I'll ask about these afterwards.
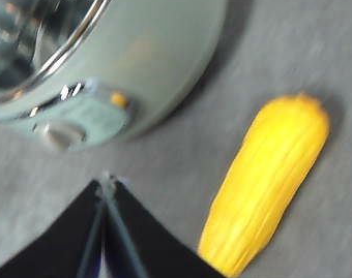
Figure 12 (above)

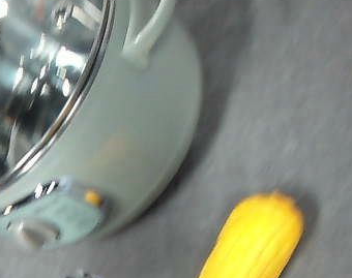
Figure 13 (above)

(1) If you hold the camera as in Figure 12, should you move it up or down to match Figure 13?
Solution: up
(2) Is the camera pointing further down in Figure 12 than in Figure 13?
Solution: yes
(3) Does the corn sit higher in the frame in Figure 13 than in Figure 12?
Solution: no
